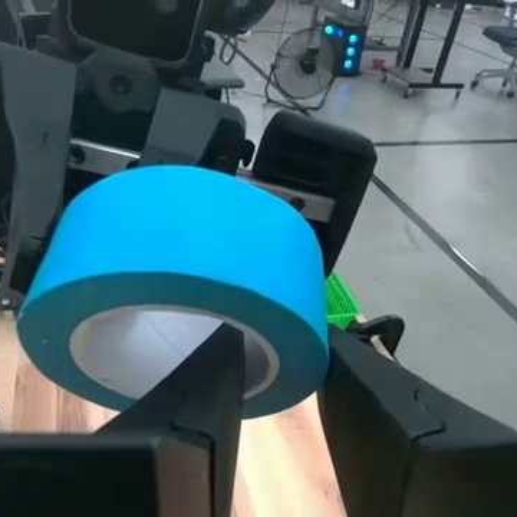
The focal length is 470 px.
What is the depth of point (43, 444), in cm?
3.5
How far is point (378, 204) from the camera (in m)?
2.709
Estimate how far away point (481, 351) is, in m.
1.840
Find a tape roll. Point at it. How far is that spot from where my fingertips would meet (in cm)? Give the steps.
Where the fingertips would meet: at (281, 340), depth ≈ 10.9 cm
Tape roll: at (183, 252), depth ≈ 7.3 cm
Forward = object depth - fingertip depth = 7.3 - 10.9 = -3.6 cm
Right of the fingertips ≈ -1.9 cm
Down from the fingertips ≈ -2.0 cm
Total distance = √(forward² + right² + down²) = √((-3.6)² + (-1.9)² + (-2.0)²) = 4.5 cm
